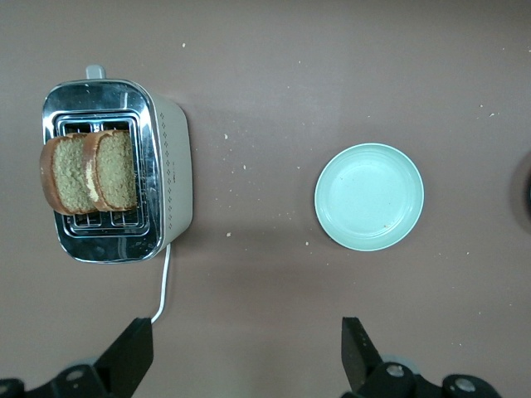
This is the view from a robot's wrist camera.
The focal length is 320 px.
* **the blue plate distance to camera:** 597 millimetres
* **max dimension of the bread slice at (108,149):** 99 millimetres
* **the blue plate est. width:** 198 millimetres
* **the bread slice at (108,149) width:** 62 millimetres
